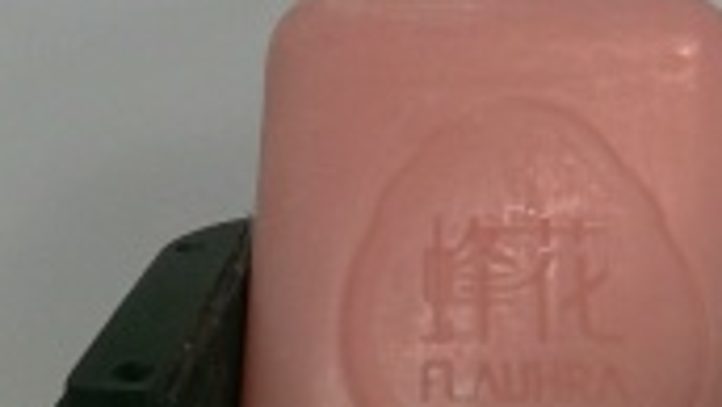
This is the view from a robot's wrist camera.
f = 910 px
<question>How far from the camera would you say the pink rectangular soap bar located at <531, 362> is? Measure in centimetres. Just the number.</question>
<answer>8</answer>
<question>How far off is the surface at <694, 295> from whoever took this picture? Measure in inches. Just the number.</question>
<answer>3</answer>
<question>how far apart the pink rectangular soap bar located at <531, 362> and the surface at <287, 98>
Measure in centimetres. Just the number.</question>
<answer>3</answer>
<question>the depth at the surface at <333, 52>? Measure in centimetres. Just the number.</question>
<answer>9</answer>
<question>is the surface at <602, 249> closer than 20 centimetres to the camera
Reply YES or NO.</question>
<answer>YES</answer>
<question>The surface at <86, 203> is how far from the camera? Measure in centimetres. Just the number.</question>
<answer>19</answer>
